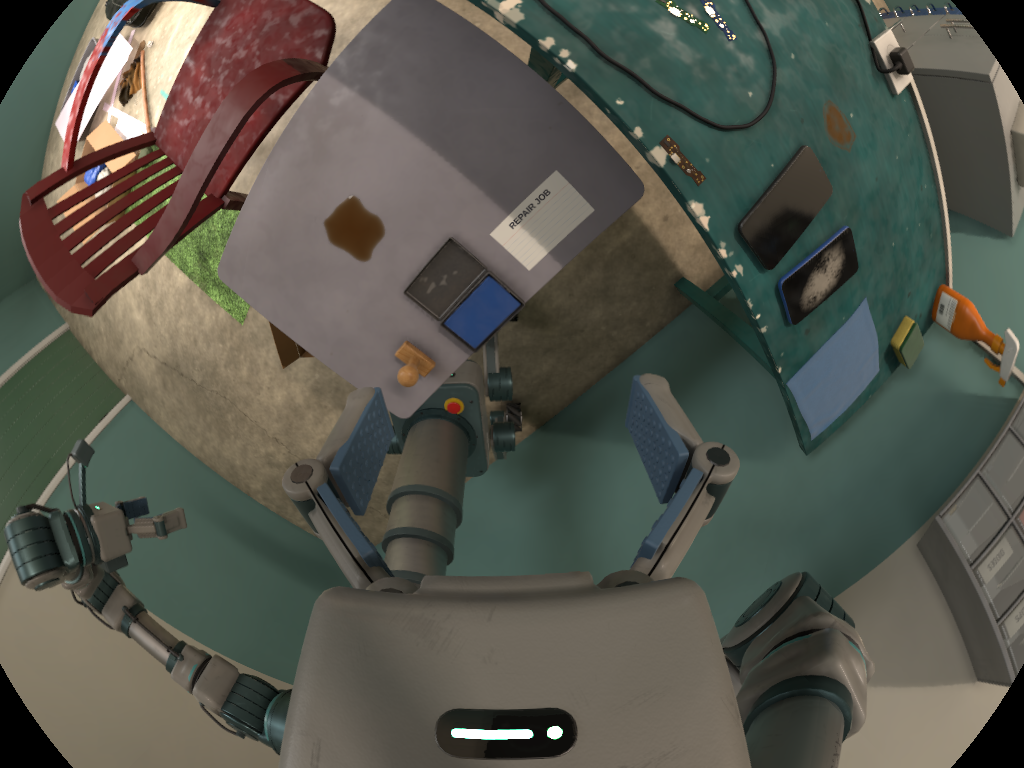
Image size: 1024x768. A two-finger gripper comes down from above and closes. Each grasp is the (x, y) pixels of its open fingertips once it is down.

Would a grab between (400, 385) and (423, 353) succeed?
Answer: Yes

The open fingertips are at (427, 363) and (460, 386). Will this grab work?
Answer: No

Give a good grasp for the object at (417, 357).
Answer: [[393, 358], [427, 380]]

